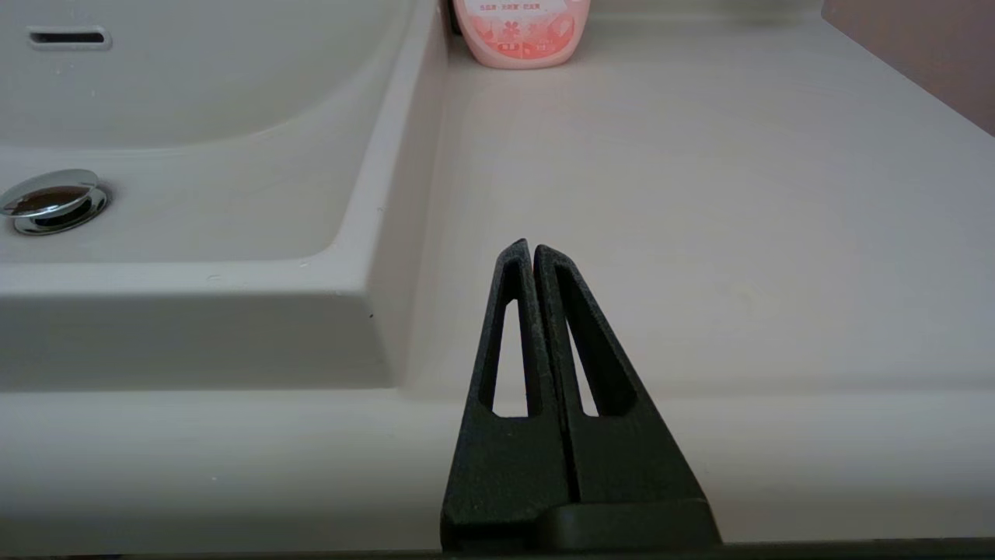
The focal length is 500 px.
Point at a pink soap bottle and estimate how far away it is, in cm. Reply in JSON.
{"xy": [520, 30], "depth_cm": 38.3}
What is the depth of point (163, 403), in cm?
19.2
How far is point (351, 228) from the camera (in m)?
0.188
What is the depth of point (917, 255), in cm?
25.5
